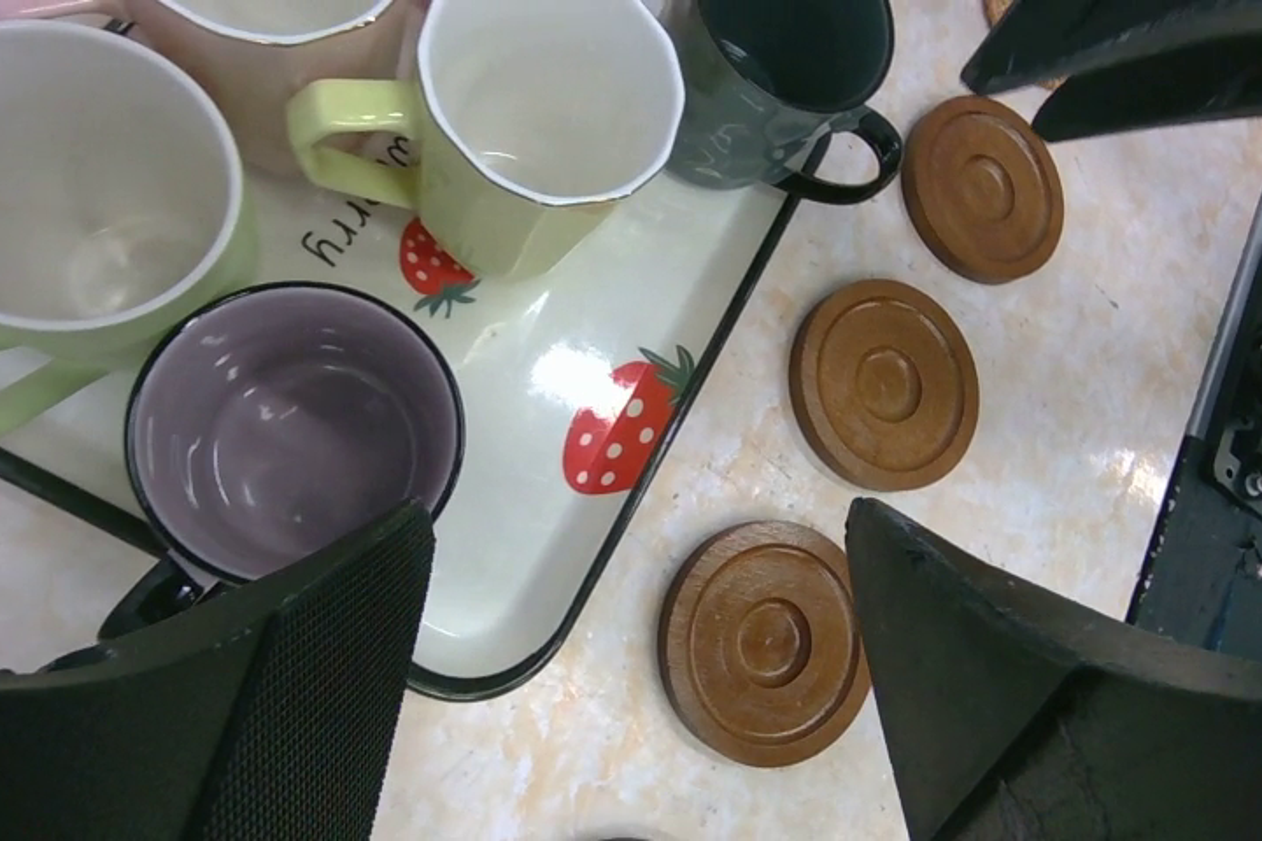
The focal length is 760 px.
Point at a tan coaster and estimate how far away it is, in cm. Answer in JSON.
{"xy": [758, 635], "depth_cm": 34.6}
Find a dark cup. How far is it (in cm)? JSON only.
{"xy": [293, 419], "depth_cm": 28.8}
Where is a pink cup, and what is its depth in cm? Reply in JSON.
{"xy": [256, 48], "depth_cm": 20.0}
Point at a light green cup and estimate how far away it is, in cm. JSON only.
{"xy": [70, 219], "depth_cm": 25.9}
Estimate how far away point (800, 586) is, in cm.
35.4
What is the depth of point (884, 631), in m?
0.126
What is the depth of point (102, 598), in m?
0.267
